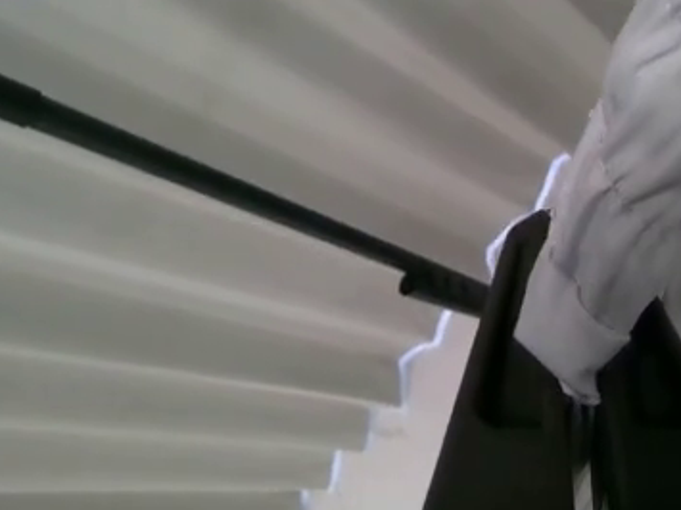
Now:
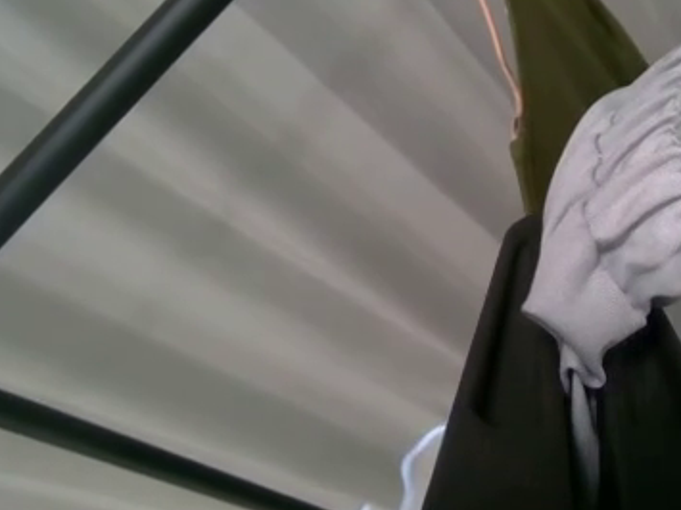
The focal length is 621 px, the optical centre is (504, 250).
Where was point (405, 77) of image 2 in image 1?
out of view
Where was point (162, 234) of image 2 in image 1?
[215, 8]
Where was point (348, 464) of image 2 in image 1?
[426, 246]
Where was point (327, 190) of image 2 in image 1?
out of view
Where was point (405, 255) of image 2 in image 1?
[468, 27]
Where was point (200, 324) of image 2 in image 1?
[268, 107]
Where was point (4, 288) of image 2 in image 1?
[75, 71]
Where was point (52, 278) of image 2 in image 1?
[118, 60]
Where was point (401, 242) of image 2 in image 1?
[463, 12]
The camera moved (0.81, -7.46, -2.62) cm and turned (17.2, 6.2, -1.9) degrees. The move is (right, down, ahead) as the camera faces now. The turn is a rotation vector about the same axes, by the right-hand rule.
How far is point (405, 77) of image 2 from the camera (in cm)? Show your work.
Same point in image 1: out of view, so can't triangulate
Depth ≈ 109.2 cm
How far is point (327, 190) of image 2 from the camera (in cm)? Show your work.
Same point in image 1: out of view, so can't triangulate
Depth ≈ 109.9 cm
